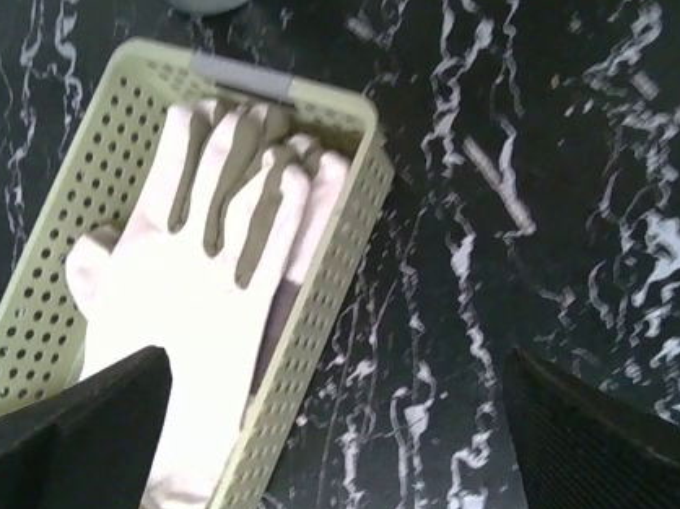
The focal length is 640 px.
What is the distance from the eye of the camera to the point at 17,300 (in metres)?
0.437

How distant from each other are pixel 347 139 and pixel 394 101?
74 mm

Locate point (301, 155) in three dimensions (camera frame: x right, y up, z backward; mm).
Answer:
(-23, 60, -393)

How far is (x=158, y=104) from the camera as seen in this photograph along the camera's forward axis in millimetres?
492

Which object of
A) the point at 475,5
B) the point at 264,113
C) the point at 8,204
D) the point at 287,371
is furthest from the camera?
the point at 8,204

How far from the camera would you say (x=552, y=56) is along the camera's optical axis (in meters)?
0.436

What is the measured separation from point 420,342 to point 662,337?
146mm

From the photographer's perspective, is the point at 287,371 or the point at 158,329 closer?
the point at 287,371

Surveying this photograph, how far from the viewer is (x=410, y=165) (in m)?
0.451

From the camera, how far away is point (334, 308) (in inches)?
16.75

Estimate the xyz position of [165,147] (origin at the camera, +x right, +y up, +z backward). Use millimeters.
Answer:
(-118, 72, -433)

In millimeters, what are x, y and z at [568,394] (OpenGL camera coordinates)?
(40, -25, -111)

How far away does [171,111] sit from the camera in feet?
1.424

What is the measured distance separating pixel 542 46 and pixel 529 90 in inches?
1.31

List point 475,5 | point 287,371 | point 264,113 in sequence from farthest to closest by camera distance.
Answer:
point 475,5 > point 264,113 > point 287,371

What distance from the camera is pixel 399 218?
44.4cm

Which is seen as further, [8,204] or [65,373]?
[8,204]

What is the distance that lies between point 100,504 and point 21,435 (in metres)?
0.025

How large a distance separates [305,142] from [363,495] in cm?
22.8

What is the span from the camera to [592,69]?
42.4cm

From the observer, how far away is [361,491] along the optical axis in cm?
40.9

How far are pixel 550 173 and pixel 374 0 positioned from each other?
19.4cm
